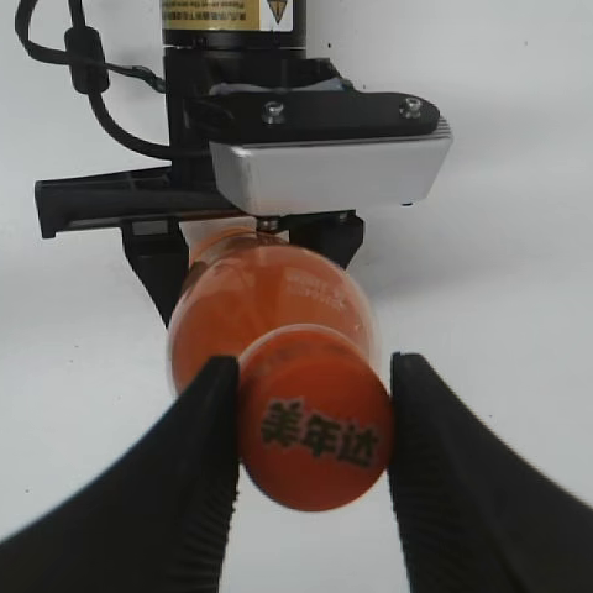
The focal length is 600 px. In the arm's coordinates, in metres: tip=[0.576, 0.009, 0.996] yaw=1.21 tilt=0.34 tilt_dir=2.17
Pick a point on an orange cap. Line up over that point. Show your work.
Orange cap: at (315, 416)
Where the gripper would land: (318, 404)
Offset right in the picture ≈ -0.005 m
Offset up in the picture ≈ 0.004 m
Picture right, in the arm's axes = (cos(yaw), sin(yaw)) = (cos(1.21), sin(1.21)) = (0.353, 0.936)
Picture up, in the arm's axes = (-sin(yaw), cos(yaw)) = (-0.936, 0.353)
Move = offset right · picture right + offset up · picture up = -0.005 · (0.353, 0.936) + 0.004 · (-0.936, 0.353) = (-0.006, -0.003) m
Target = tip + move = (0.576, 0.009) + (-0.006, -0.003) = (0.570, 0.006) m
Length of the move = √((-0.006)² + (-0.003)²) = 0.007 m
Lined up before the move (within 0.02 m)? 0.007 < 0.02, so yes
